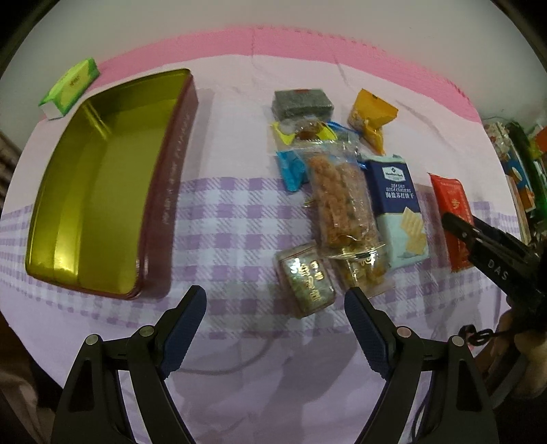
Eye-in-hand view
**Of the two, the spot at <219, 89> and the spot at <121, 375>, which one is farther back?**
The spot at <219, 89>

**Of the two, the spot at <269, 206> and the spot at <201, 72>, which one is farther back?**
The spot at <201, 72>

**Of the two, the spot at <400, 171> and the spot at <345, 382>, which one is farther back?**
The spot at <400, 171>

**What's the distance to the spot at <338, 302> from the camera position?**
About 16 centimetres

